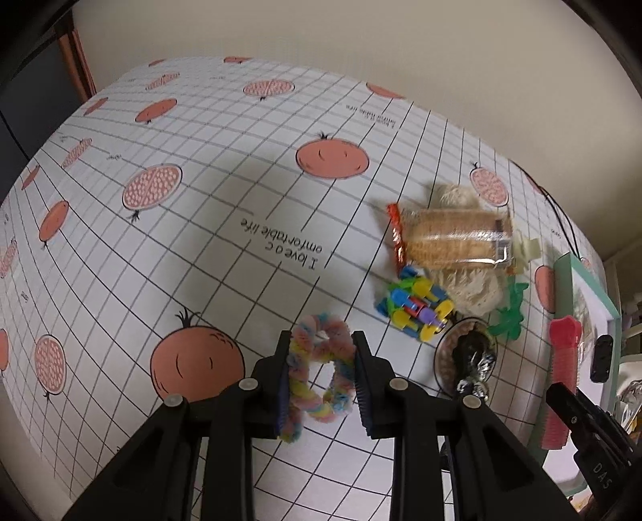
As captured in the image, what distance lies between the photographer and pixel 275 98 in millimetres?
233

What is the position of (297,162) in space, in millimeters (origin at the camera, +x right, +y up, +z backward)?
(-22, 97, -195)

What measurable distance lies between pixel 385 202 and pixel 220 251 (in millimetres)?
133

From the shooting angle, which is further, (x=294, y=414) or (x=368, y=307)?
(x=368, y=307)

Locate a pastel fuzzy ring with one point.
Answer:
[305, 385]

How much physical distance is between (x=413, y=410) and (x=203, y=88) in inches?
15.58

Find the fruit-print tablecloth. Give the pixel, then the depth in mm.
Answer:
(201,241), 159 mm

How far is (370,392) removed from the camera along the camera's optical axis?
0.077m

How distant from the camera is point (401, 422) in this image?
65mm

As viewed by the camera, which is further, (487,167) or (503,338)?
(487,167)

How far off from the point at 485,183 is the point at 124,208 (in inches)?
14.74

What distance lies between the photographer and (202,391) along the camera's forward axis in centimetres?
12.6

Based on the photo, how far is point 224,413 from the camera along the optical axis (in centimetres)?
6.2

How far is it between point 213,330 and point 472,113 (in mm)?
461

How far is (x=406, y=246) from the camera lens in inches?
5.87

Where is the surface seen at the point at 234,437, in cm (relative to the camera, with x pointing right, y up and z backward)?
(-2.4, -4.4, -5.4)

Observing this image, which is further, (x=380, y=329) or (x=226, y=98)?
(x=226, y=98)

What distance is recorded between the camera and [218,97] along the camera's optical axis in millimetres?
227

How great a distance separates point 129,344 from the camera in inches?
4.99
